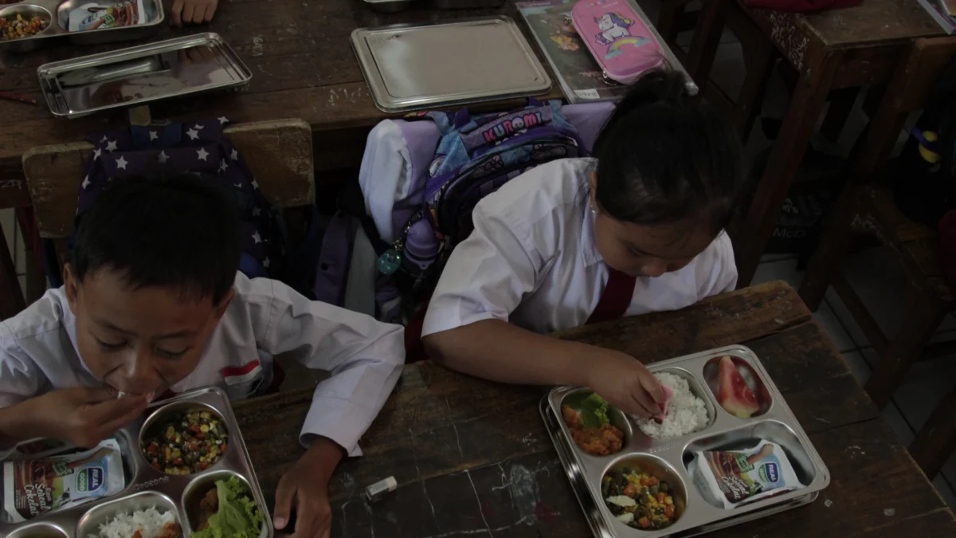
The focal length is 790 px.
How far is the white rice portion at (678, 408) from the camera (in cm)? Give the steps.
Edge pixels: (635, 419), (709, 419)
True span ≈ 12.0 cm
Apparent span = 709 - 635 = 74 px
Distance = focal length × true span / apparent span = 790 × 12.0 / 74 = 128.1 cm
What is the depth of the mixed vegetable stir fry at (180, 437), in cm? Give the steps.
Edge pixels: (143, 442), (228, 442)
True span ≈ 12.4 cm
Apparent span = 228 - 143 = 85 px
Distance = focal length × true span / apparent span = 790 × 12.4 / 85 = 115.2 cm
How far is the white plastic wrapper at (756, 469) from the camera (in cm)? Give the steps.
Edge pixels: (699, 488), (789, 462)
True span ≈ 14.6 cm
Apparent span = √((789 - 699)² + (488 - 462)²) = 94 px
Distance = focal length × true span / apparent span = 790 × 14.6 / 94 = 122.7 cm
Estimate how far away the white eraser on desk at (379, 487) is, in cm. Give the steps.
Edge pixels: (366, 497), (396, 479)
True span ≈ 5.0 cm
Apparent span = √((396 - 366)² + (497 - 479)²) = 35 px
Distance = focal length × true span / apparent span = 790 × 5.0 / 35 = 112.9 cm
